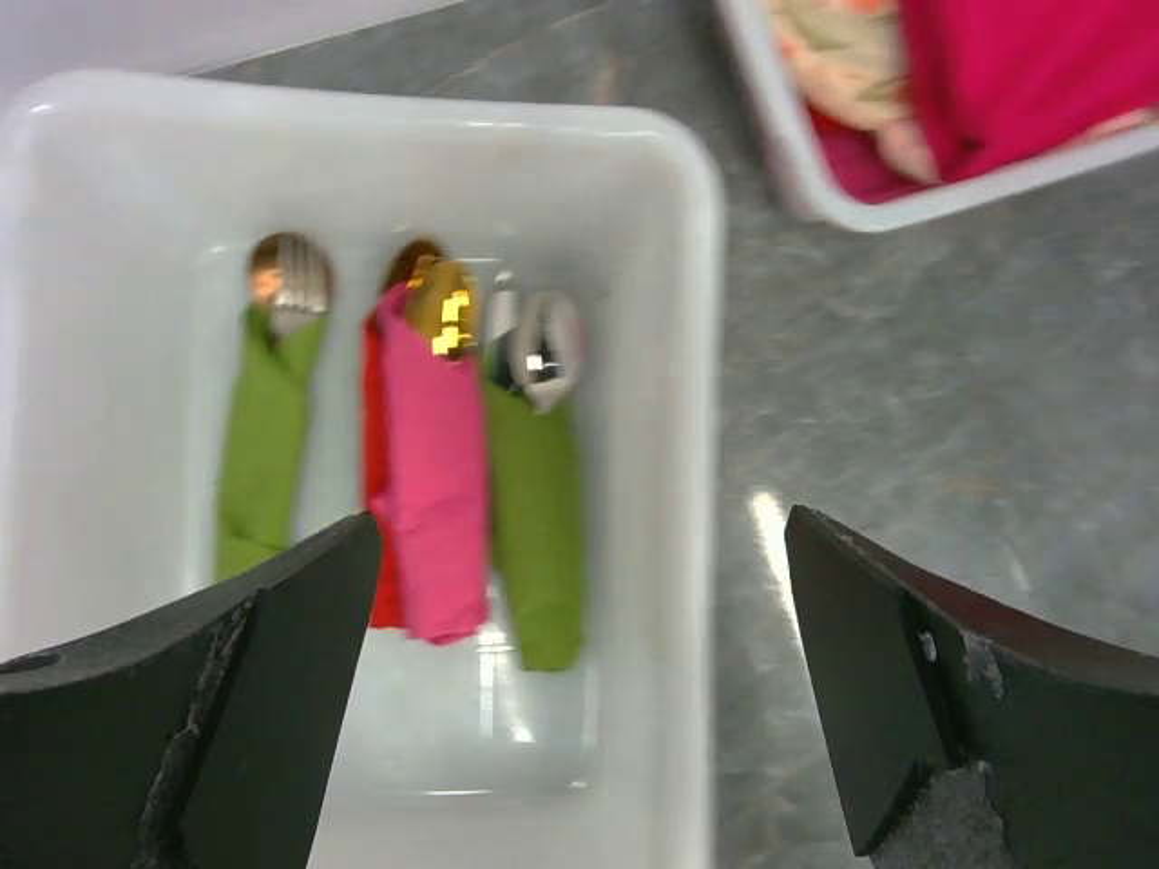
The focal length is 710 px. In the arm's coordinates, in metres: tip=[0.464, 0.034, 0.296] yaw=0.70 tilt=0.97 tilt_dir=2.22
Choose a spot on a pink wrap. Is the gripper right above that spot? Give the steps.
Pink wrap: pixel (437, 439)
Spot straight below the gripper: (551, 510)
Gap right in the picture ~ -0.063 m
Gap up in the picture ~ 0.040 m
Picture right, in the arm's axes = (cos(yaw), sin(yaw)) = (cos(0.70), sin(0.70)) = (0.765, 0.644)
Picture up, in the arm's axes = (-sin(yaw), cos(yaw)) = (-0.644, 0.765)
Move = gap right * picture right + gap up * picture up = -0.063 * (0.765, 0.644) + 0.040 * (-0.644, 0.765) = (-0.074, -0.010) m
Target = tip + move = (0.464, 0.034) + (-0.074, -0.010) = (0.390, 0.024) m
Distance to move = sqrt((-0.074)**2 + (-0.010)**2) = 0.075 m
Lined up (within 0.02 m)? 0.075 >= 0.02, so no
